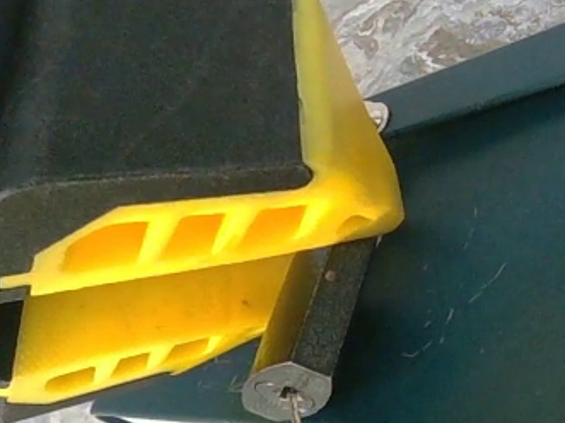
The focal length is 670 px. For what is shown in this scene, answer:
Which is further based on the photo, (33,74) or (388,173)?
(388,173)

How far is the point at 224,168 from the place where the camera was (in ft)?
0.256

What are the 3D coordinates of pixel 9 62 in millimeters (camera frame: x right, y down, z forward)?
(-32, -17, 81)

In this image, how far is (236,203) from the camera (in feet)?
0.276

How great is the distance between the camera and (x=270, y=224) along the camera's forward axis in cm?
9.6

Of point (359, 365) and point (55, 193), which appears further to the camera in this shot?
point (359, 365)

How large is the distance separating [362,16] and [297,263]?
39.1 cm

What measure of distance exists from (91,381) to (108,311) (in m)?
0.016

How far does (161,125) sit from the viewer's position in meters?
0.077

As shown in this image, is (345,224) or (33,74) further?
(345,224)

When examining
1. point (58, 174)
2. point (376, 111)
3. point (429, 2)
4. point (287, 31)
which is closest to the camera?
point (58, 174)

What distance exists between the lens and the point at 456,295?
107mm

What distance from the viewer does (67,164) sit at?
0.225ft

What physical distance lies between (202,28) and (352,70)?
0.362 m

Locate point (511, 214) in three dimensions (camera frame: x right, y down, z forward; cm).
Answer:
(3.8, 0.0, 11.0)

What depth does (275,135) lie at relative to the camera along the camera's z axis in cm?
8.4

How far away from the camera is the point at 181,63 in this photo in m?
0.083

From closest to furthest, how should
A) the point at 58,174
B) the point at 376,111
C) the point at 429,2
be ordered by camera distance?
1. the point at 58,174
2. the point at 376,111
3. the point at 429,2

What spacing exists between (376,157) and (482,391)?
0.039m

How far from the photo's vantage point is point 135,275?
3.54 inches

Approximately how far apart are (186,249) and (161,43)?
0.027 metres

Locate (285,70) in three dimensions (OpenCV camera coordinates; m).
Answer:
(0.001, -0.019, 0.092)

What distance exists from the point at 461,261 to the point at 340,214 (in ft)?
0.087
